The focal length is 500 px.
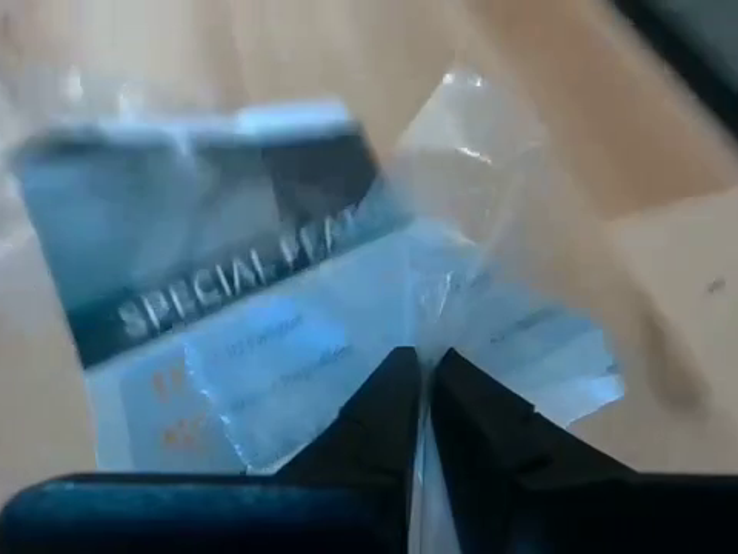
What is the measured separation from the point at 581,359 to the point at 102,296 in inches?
4.89

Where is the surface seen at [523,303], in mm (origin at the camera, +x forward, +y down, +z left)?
(128, 7, -40)

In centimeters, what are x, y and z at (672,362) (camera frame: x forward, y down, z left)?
(11.9, 2.1, -7.4)

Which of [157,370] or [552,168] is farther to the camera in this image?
[552,168]

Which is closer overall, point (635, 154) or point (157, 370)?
point (157, 370)

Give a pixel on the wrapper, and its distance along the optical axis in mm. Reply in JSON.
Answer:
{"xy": [323, 308], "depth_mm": 129}

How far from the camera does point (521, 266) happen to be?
0.134 metres

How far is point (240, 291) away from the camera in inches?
5.19

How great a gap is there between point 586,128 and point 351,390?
113mm

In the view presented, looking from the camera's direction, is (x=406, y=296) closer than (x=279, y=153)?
Yes

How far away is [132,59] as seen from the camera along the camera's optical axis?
0.184 m

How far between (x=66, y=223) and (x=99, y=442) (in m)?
0.067

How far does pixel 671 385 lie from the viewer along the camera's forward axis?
11.6 centimetres

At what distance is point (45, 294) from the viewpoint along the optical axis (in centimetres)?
13.3

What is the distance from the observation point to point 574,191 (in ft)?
0.481

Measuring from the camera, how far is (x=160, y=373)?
0.398ft

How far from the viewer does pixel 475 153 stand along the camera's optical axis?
0.155 m

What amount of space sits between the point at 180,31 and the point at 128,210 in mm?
87
